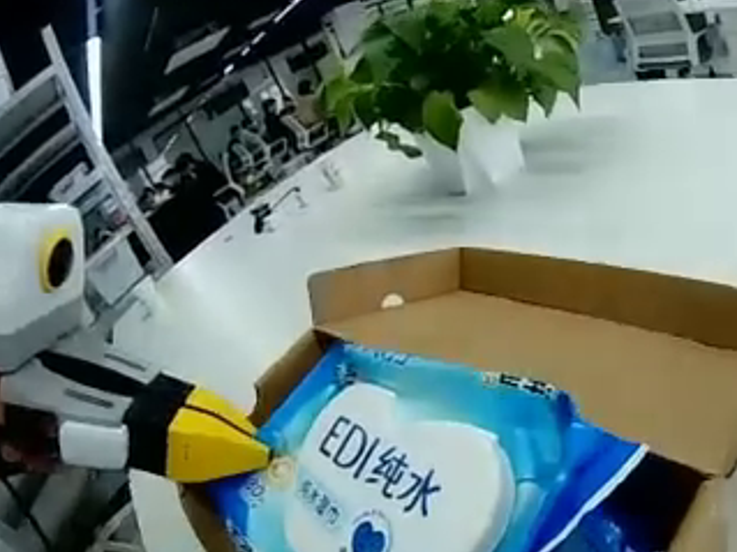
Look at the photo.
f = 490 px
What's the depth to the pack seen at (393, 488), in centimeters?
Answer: 14.6 centimeters
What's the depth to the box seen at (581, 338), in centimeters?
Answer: 28.2 centimeters
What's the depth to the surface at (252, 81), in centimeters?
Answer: 633.1 centimeters
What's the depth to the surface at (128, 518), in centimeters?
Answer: 190.5 centimeters
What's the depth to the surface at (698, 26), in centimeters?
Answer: 233.3 centimeters
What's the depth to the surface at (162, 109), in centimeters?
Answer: 609.1 centimeters
